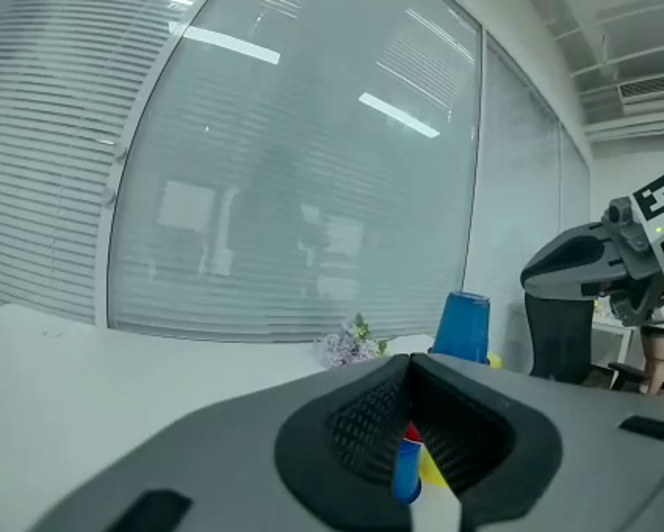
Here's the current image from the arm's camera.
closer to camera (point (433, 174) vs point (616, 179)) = point (433, 174)
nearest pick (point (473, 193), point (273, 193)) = point (273, 193)
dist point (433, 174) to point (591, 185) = 2669 millimetres
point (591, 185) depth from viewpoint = 1517 millimetres
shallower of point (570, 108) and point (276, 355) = point (276, 355)
